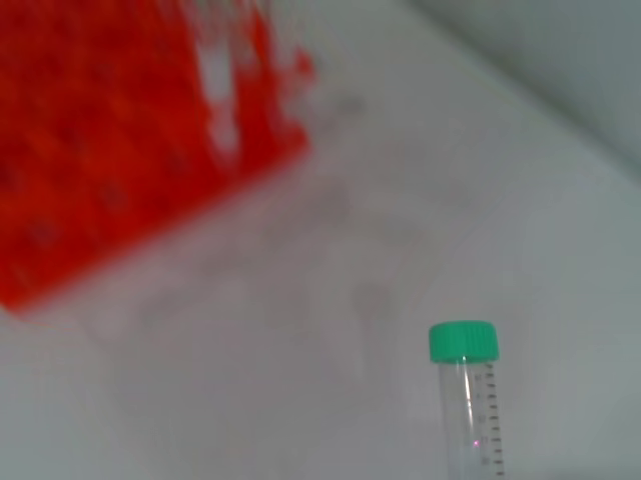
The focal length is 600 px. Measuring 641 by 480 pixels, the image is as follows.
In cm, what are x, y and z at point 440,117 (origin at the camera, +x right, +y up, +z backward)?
(7.8, 8.6, -41.9)

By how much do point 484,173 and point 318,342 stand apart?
0.541ft

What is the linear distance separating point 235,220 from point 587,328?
0.20m

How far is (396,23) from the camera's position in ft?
1.56

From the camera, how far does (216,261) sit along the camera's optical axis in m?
0.33

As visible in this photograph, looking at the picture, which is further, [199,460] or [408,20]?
[408,20]

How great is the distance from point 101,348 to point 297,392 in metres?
0.10

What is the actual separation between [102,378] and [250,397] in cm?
7.0

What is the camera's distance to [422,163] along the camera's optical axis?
391 mm

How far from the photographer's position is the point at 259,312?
0.32m

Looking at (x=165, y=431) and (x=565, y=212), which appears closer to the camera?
(x=165, y=431)

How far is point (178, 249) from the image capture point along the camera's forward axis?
0.33 metres

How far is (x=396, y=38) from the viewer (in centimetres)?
46.6

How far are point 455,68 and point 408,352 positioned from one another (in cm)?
23.9

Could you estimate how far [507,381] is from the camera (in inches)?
12.17

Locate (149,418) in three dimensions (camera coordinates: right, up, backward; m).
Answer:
(-0.081, -0.081, -0.278)

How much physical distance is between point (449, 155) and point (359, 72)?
0.310ft

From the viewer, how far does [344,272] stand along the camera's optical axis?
0.34 m

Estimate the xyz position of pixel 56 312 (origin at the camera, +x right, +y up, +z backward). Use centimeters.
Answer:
(-13.4, -3.5, -30.3)

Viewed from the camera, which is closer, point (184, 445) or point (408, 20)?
point (184, 445)

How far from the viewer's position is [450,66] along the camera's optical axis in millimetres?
453
